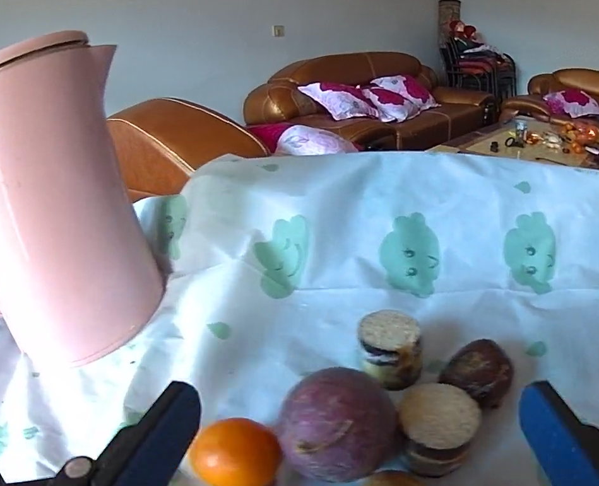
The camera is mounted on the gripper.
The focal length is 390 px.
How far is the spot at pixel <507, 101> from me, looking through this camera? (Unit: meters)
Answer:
That's 3.051 m.
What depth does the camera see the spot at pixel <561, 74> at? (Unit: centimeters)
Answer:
295.9 cm, roughly.
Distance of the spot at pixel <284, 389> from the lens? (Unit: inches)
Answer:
Estimated at 7.6 in.
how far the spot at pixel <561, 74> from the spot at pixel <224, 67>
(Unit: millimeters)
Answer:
About 3184 mm, straight-line.
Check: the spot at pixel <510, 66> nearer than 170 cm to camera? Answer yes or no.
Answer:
No.
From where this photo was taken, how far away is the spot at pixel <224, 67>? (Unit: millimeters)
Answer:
I'd estimate 2392 mm.
